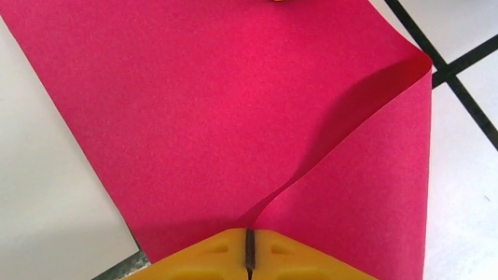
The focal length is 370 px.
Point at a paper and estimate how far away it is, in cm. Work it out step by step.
Pixel: (192, 76)
Edges: (110, 195), (391, 25)
Size in pixels = sqrt((391 - 110)**2 + (195 - 25)**2) = 328 px
Physical size ~ 9.7 cm
Distance = focal length * physical size / size in pixels = 370 * 9.7 / 328 = 10.9 cm
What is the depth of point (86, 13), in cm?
11.2
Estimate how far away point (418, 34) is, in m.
0.114
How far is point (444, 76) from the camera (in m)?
0.111
